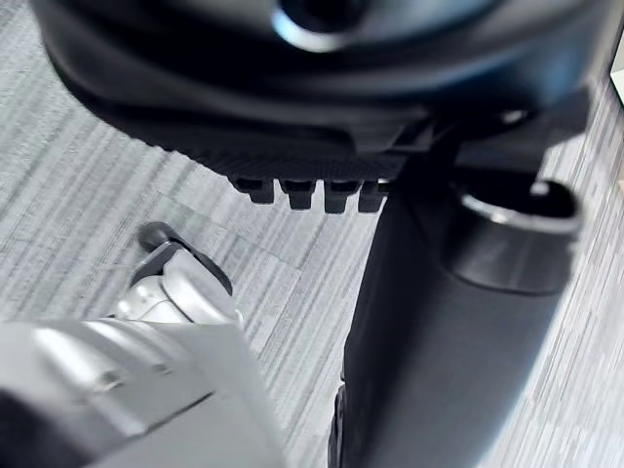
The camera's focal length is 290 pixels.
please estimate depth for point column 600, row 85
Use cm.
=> 114.2 cm
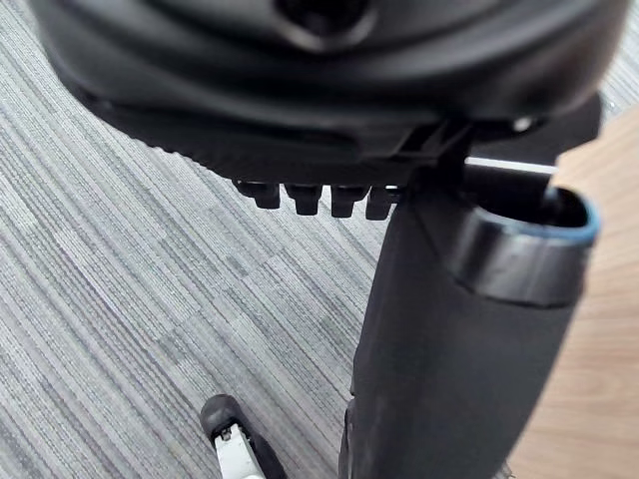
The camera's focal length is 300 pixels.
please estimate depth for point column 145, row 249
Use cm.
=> 50.7 cm
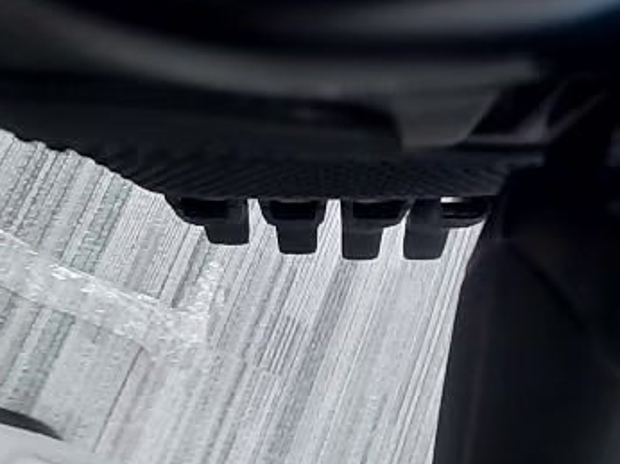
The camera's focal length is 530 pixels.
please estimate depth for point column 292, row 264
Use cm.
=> 67.4 cm
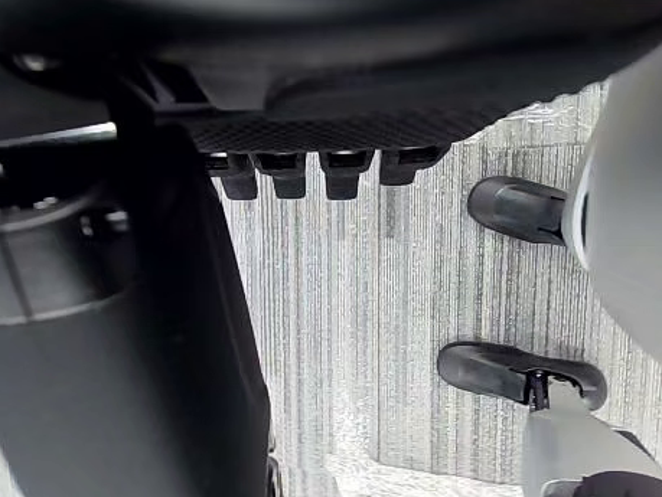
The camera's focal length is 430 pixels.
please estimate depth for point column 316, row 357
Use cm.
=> 63.1 cm
